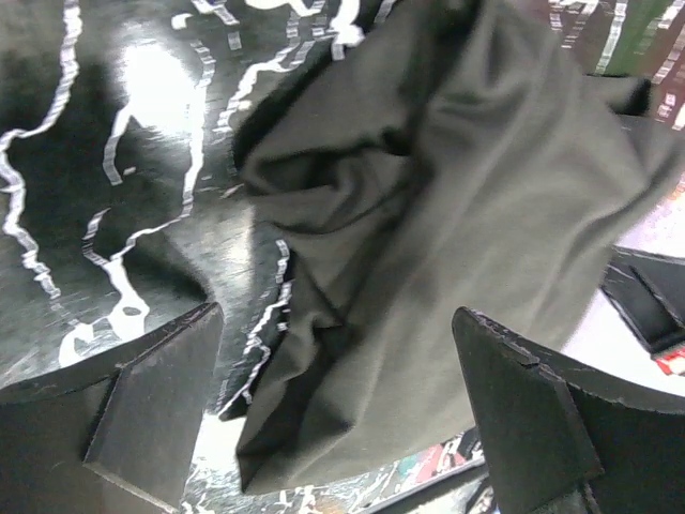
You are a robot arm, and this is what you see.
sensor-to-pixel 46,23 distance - 3.7 inches
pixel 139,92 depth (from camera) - 4.3 inches
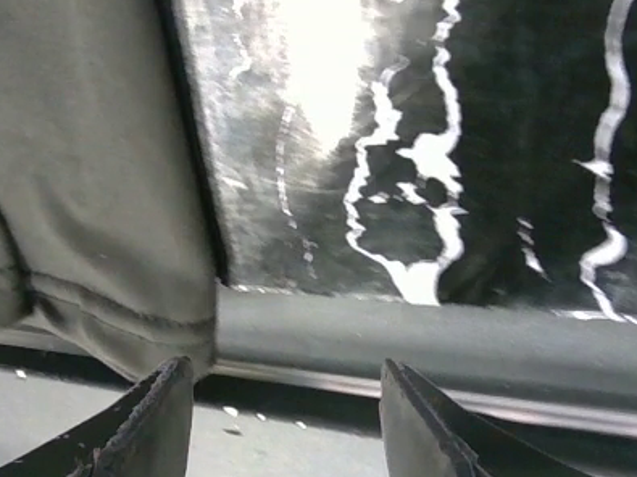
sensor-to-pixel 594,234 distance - 4.6 inches
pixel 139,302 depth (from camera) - 6.4 inches
